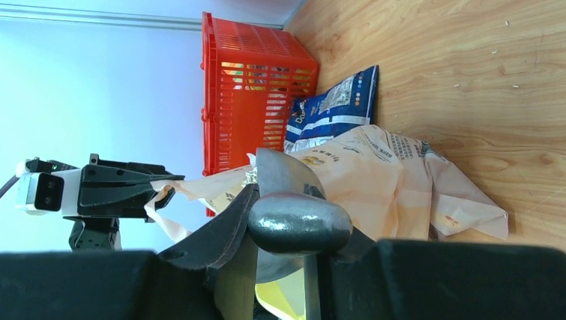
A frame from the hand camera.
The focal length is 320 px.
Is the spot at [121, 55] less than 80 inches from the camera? yep
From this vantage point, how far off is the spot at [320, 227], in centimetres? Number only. 7.9
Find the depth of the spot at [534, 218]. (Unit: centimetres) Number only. 25.4
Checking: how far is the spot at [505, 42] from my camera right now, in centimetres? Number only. 27.1
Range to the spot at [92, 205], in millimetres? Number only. 384
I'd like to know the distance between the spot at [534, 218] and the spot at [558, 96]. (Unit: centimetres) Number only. 9.5
